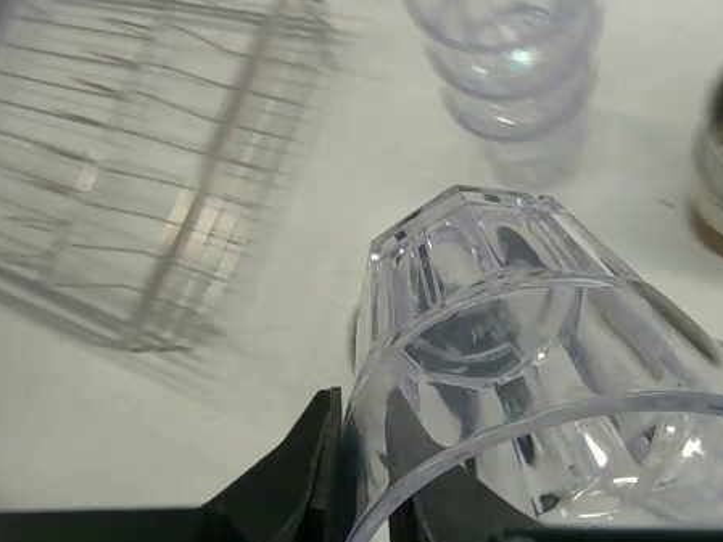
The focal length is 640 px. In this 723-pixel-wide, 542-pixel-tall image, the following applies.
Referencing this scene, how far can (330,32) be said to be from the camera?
525 millimetres

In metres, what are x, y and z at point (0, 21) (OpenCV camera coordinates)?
(-0.388, -0.268, 0.695)

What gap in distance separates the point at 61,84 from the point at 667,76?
54.0 centimetres

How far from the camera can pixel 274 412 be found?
45.1cm

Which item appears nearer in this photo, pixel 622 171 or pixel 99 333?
pixel 622 171

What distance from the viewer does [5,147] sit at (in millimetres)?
633

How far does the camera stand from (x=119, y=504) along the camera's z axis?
47.9cm

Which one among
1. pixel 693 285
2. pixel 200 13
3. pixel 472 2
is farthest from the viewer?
pixel 200 13

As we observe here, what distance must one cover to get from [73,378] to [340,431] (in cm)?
48.0

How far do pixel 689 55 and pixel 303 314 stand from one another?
12.30 inches

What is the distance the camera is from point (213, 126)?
54.4 cm

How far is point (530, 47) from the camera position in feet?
0.926

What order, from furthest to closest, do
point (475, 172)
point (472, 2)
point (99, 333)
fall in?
point (99, 333) > point (475, 172) > point (472, 2)

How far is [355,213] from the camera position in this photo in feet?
1.547

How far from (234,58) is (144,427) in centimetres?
31.7

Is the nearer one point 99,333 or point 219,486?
point 219,486

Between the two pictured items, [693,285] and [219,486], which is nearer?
[693,285]

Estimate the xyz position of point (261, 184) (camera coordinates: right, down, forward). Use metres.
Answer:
(-0.079, -0.069, 0.509)

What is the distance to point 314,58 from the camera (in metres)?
0.524

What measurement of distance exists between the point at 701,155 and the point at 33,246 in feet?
1.778

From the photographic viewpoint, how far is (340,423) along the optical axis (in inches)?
4.53

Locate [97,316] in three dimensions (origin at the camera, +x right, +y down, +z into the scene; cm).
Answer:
(-22.3, 3.8, 53.4)

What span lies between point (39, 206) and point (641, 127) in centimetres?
51.5
